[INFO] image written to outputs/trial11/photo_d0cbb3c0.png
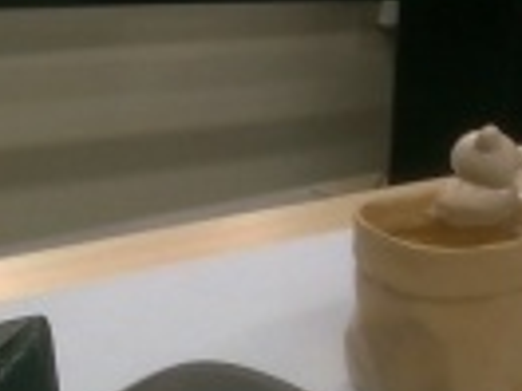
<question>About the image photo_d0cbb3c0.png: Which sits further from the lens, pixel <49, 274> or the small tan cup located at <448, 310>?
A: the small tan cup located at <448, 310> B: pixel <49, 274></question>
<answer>B</answer>
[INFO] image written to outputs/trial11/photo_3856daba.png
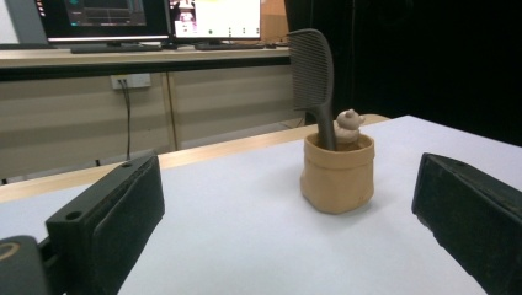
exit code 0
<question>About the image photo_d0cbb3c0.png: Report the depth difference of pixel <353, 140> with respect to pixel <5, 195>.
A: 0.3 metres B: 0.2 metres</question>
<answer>A</answer>
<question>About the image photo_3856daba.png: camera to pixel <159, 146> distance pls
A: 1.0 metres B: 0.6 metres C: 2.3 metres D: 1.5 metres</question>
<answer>D</answer>
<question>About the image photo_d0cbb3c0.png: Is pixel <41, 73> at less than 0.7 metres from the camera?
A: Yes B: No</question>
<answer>B</answer>
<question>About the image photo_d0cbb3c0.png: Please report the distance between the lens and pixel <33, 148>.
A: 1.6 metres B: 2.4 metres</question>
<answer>A</answer>
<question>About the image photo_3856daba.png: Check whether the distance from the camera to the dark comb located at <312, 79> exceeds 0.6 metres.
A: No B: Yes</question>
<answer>A</answer>
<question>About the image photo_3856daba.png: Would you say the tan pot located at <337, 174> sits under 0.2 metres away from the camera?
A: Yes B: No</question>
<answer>B</answer>
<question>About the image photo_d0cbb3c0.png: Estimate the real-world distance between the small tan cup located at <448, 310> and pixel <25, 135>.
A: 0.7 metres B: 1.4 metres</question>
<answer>B</answer>
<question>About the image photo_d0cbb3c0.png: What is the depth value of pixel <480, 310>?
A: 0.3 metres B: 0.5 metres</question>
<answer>A</answer>
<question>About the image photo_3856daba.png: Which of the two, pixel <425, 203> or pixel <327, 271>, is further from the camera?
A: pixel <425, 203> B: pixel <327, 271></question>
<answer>B</answer>
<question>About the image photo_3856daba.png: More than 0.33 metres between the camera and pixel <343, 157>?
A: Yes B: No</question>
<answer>B</answer>
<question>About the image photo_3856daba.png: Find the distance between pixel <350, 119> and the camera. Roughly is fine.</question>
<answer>0.3 metres</answer>
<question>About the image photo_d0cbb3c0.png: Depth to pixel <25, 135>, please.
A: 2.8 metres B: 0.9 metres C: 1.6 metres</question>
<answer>C</answer>
